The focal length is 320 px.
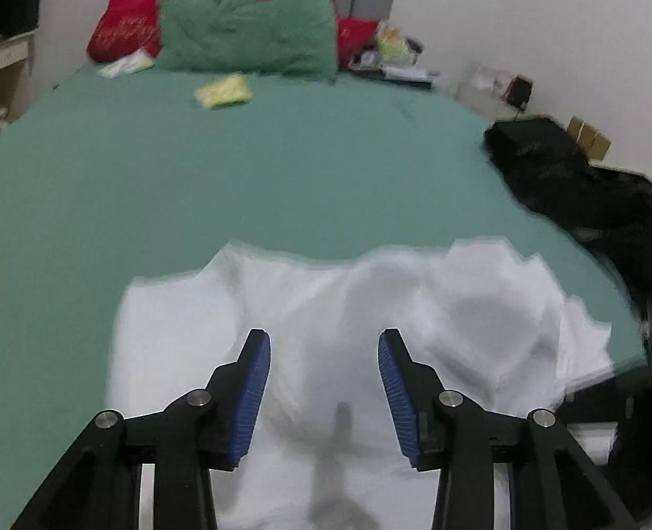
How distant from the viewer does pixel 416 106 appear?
2.780 feet

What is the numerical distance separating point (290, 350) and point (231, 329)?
0.048 metres

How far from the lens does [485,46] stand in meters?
1.622

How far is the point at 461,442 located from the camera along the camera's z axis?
0.063m

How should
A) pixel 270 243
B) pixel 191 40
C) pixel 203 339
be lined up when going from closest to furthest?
pixel 203 339 < pixel 270 243 < pixel 191 40

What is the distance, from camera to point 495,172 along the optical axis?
1.970 ft

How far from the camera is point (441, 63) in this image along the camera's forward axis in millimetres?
1695

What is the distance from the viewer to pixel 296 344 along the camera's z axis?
22.5 centimetres

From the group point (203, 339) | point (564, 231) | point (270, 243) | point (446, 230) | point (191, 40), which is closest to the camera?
point (203, 339)

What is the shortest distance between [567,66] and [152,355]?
2636mm

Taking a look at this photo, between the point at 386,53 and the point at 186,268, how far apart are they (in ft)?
3.954

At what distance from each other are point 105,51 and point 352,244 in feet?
3.884

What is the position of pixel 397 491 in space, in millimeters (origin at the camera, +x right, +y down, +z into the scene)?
(45, 144, 165)

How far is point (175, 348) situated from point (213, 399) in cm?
15.1

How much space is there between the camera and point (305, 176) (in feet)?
1.396

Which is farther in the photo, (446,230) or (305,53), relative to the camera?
(305,53)

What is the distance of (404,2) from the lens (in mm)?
1345

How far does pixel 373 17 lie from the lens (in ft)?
4.389

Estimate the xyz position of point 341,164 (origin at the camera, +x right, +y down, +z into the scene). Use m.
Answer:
(0.023, -0.151, 0.470)

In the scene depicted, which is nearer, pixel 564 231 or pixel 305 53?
pixel 564 231

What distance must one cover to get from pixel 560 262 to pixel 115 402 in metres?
0.560

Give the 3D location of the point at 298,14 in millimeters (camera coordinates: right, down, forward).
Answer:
(-82, -761, 765)

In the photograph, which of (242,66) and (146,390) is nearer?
(146,390)
